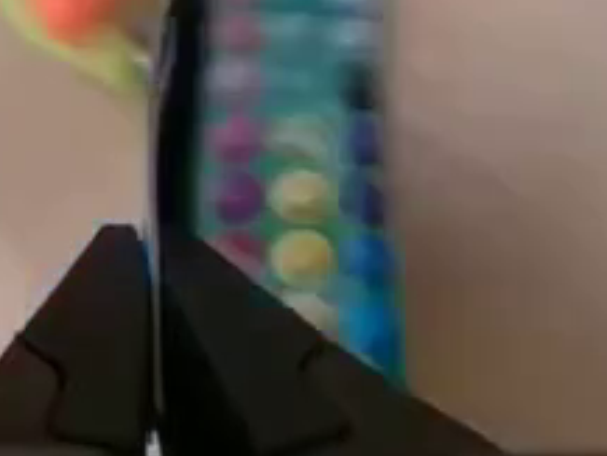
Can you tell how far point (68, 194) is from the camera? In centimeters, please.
Approximately 25.3 cm.
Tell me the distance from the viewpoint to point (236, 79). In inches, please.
Approximately 5.0 in.
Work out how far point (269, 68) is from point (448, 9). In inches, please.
They're about 3.4 in apart.
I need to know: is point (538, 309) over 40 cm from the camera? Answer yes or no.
No
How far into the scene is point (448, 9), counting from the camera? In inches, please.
Close to 8.1 in.
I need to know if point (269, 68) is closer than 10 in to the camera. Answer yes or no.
Yes
